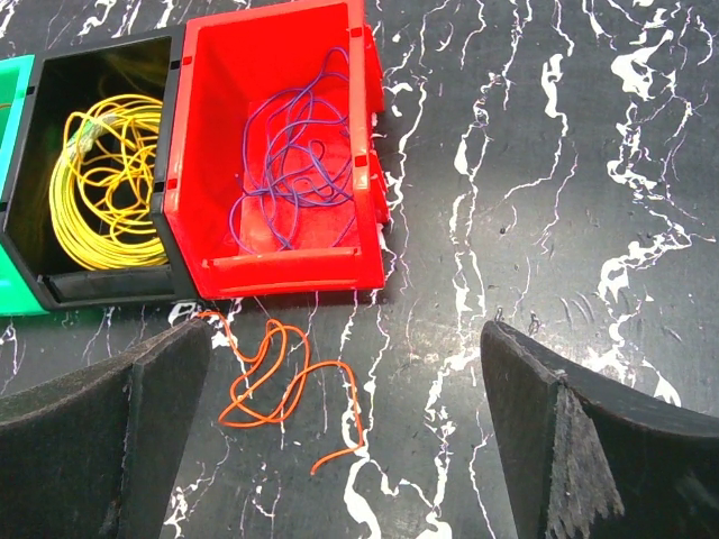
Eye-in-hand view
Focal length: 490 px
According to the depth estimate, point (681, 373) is 10.5 inches from the camera.
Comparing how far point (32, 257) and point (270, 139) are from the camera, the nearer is point (32, 257).
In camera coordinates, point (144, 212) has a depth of 14.1 inches.
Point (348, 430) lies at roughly 11.8 inches from the camera.
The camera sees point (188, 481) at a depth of 12.3 inches.
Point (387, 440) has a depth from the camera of 11.5 inches.
